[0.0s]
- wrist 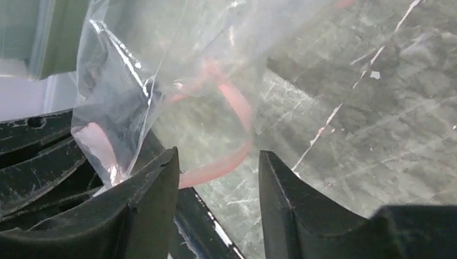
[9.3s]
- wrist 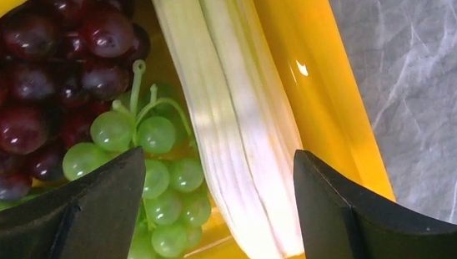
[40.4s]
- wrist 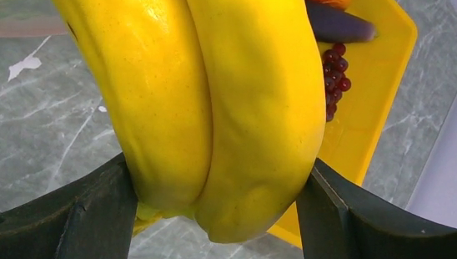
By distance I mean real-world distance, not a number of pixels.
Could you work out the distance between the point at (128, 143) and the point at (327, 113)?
Going straight from the point at (128, 143) to the point at (327, 113) covers 396 millimetres.

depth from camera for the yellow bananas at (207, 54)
The yellow bananas at (207, 54) is at a depth of 103 millimetres.

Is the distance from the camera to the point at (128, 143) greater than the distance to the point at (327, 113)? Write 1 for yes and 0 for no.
0

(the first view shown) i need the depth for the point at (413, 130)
The distance between the lens and the point at (413, 130) is 271 millimetres.

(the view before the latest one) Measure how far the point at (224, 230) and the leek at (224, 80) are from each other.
The 3D distance between the point at (224, 230) and the leek at (224, 80) comes to 105 millimetres.

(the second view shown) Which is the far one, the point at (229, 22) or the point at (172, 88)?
Of the point at (229, 22) and the point at (172, 88), the camera is farther from the point at (172, 88).

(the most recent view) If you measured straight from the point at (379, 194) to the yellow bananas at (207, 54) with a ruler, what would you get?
Going straight from the point at (379, 194) to the yellow bananas at (207, 54) covers 585 millimetres.

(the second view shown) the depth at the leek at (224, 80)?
Seen from the camera, the leek at (224, 80) lies at a depth of 166 millimetres.

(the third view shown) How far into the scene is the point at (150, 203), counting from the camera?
The point at (150, 203) appears at a camera distance of 133 millimetres.

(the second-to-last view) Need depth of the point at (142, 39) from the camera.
Relative to the camera, the point at (142, 39) sits at a depth of 167 millimetres.

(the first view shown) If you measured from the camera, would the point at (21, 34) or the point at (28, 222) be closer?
Of the point at (28, 222) and the point at (21, 34), the one nearer the lens is the point at (28, 222).

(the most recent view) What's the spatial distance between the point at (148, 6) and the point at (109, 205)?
The Euclidean distance from the point at (148, 6) to the point at (109, 205) measures 58 millimetres.

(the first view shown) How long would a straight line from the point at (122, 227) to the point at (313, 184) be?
distance from the point at (122, 227) to the point at (313, 184) is roughly 285 millimetres

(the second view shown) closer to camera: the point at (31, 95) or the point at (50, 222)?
Of the point at (31, 95) and the point at (50, 222), the lower depth value goes to the point at (50, 222).

